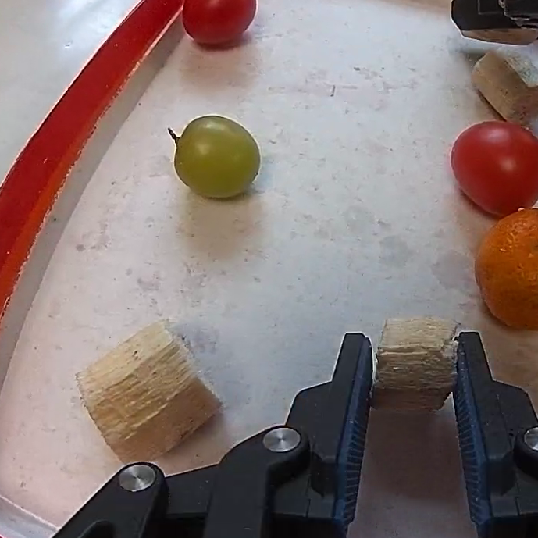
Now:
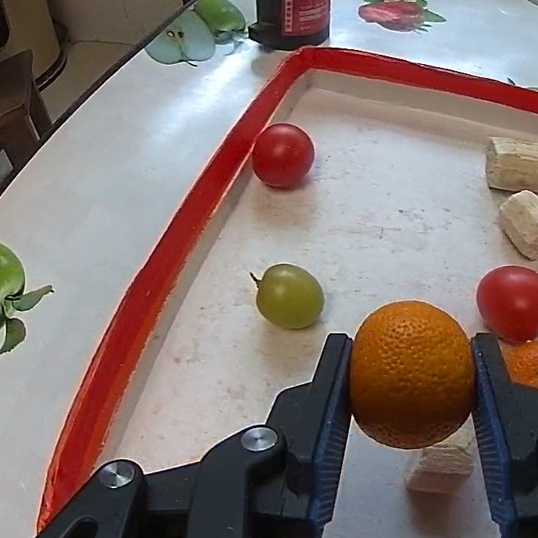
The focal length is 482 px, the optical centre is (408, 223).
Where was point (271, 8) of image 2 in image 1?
out of view
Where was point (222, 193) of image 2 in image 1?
[145, 51]
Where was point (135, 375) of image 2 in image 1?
[30, 269]
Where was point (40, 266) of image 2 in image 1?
out of view
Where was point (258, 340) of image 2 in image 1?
[179, 216]
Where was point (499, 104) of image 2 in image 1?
out of view
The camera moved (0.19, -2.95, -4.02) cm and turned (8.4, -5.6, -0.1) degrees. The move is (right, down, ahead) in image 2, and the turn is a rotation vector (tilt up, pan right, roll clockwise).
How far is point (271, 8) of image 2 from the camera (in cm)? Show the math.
In image 1: out of view, so can't triangulate
Estimated depth: about 31.1 cm
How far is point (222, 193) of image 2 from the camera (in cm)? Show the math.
In image 1: (145, 51)
Lens distortion: too large to triangulate
Estimated depth: about 22.3 cm
